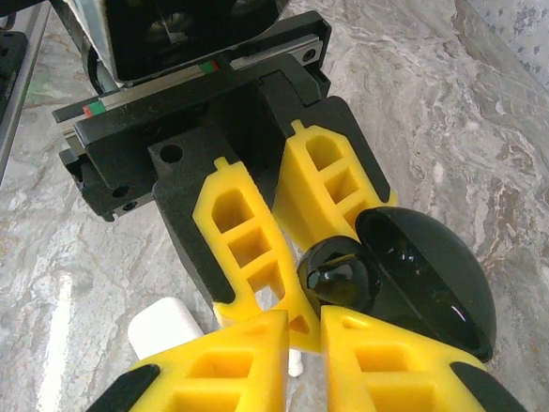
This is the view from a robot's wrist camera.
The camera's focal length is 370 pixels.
Gripper needs to face the white case at (164, 330). What's the shift across and up/down? I need it in cm. No need to be exact. Use signs: + is right and up.
Answer:
-10, -14
Advance the TCP 20 cm along its approach direction: would it remain short of the white case at (164, 330)? (yes/no)
Answer:
No.
